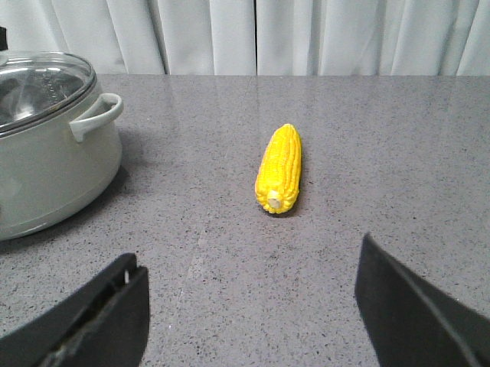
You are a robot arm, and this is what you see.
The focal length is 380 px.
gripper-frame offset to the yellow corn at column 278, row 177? right 0.035 m / down 0.081 m / forward 0.298 m
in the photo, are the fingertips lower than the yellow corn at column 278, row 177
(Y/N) Y
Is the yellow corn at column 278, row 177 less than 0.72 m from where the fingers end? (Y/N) Y
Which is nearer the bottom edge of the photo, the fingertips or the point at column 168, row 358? the point at column 168, row 358
